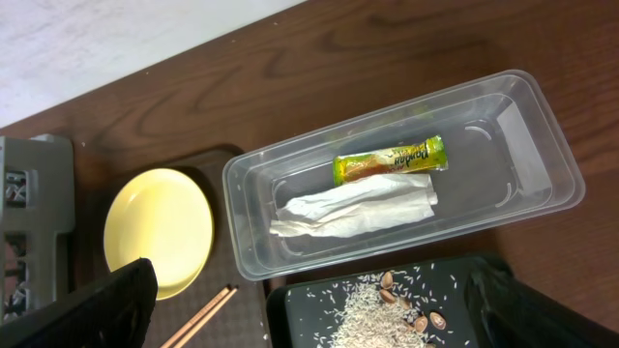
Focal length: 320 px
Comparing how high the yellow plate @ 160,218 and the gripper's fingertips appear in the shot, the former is higher.
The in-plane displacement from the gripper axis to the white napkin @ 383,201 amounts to 9 cm to the right and 11 cm down.
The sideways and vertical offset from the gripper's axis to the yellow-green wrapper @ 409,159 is 12 cm to the right and 7 cm down.
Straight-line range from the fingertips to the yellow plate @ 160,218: 44 cm.
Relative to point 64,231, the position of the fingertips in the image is lower.
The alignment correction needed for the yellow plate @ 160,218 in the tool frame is 22 cm to the left and 19 cm down.
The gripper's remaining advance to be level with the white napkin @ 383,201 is 24 cm.
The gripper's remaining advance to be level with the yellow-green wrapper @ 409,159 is 27 cm.
